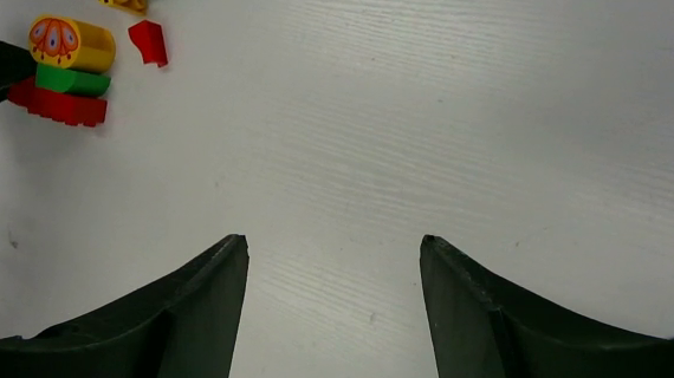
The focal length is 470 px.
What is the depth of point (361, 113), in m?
0.288
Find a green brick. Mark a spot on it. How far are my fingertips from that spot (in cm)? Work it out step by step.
Where the fingertips would meet: pixel (331, 245), depth: about 14.9 cm
Green brick: pixel (58, 80), depth: about 35.8 cm
Forward = object depth - fingertip depth = 35.8 - 14.9 = 20.9 cm
Right of the fingertips: about -21.2 cm
Down from the fingertips: about -9.8 cm
Straight-line distance = sqrt(forward^2 + right^2 + down^2) = sqrt(20.9^2 + (-21.2)^2 + (-9.8)^2) = 31.3 cm
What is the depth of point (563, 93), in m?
0.241
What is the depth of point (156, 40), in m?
0.346
